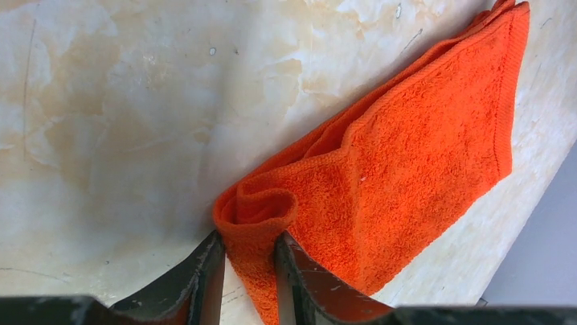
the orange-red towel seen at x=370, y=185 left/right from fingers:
Right: 2.6 inches.
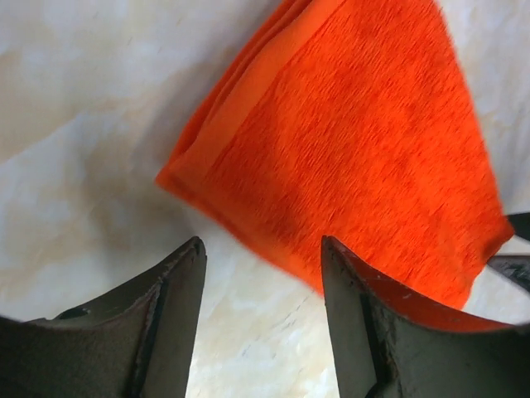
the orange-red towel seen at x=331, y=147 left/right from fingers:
Right: 1.3 inches.
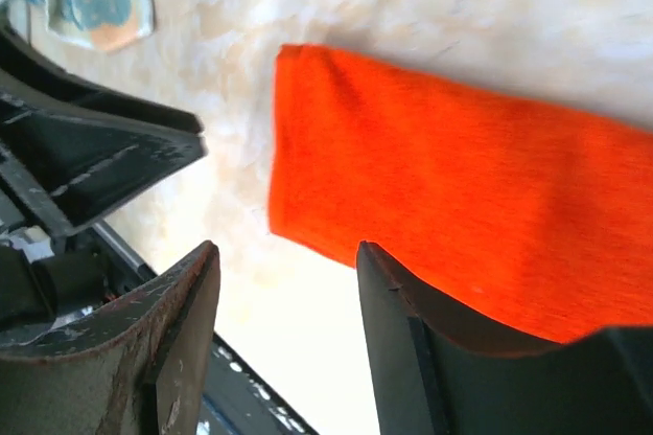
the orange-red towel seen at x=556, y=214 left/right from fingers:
Right: 4.7 inches.
